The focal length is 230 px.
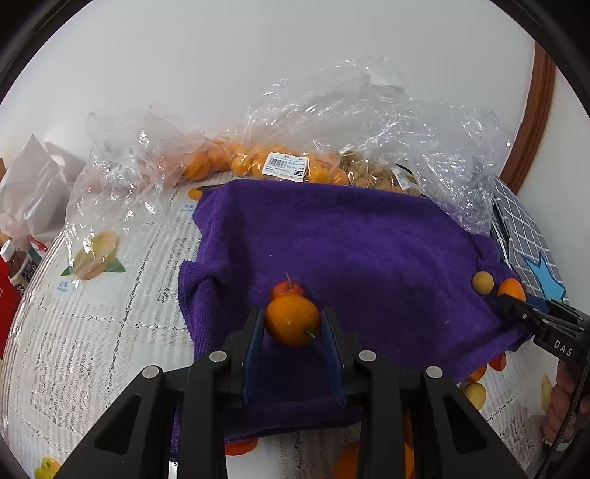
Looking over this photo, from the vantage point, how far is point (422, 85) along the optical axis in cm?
28.0

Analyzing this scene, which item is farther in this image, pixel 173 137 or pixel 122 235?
pixel 173 137

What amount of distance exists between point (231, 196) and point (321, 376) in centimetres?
16.8

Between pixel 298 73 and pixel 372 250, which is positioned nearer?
pixel 372 250

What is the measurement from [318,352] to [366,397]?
7.7cm

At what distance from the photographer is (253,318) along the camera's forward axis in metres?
0.104

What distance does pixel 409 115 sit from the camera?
0.263m

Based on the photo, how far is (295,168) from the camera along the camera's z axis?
287 millimetres

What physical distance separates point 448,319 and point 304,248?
0.150 metres

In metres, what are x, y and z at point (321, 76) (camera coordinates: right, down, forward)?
(0.046, -0.280, 0.272)

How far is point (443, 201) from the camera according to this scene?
254 mm

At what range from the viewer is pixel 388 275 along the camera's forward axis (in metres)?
0.194

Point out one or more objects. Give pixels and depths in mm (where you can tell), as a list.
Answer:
- mandarin (512, 287)
- small orange kumquat (292, 321): 109 mm
- bottle (17, 265)
- tan fruit (483, 283): 179 mm
- small red fruit (286, 289)
- purple towel (369, 243): 224 mm

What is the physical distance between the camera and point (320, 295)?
170mm

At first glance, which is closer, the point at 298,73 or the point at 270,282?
the point at 270,282

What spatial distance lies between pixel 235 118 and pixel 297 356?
1.161ft

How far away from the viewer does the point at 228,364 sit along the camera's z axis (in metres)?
0.074

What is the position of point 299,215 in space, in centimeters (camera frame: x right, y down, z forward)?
(0.8, -4.2, 23.3)
